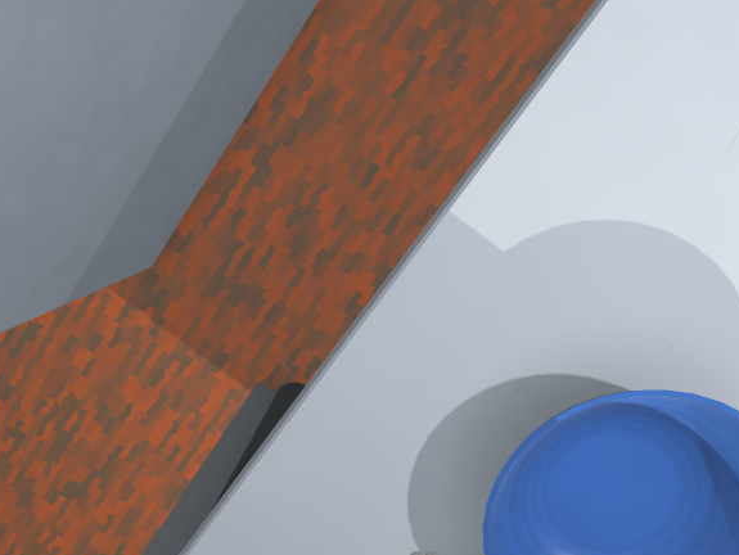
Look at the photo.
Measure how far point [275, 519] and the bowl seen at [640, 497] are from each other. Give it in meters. Around 0.211 m.
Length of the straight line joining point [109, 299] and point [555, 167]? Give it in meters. Around 1.137 m.
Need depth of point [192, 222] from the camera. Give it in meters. Around 1.138 m.
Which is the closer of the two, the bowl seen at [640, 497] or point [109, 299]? The bowl seen at [640, 497].
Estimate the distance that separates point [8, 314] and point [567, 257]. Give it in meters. Around 0.735 m.
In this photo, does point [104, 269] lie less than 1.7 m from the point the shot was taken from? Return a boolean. True
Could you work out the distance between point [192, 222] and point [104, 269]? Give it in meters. Around 0.244 m.
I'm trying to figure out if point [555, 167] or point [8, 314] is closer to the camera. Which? Point [555, 167].
